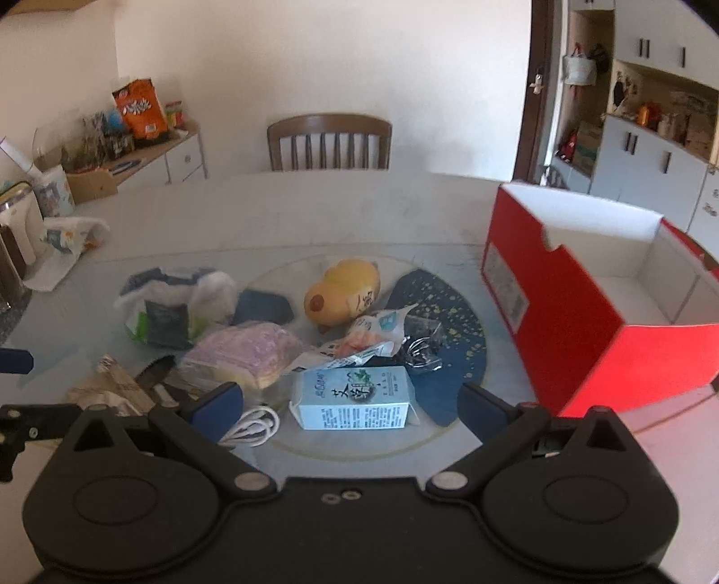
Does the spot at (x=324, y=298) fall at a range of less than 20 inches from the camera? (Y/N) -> Y.
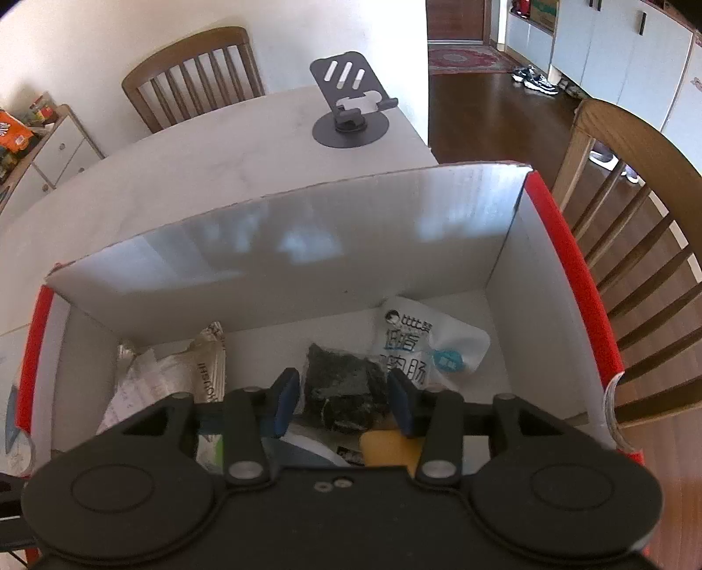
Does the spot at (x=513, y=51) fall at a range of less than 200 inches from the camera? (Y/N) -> Y.
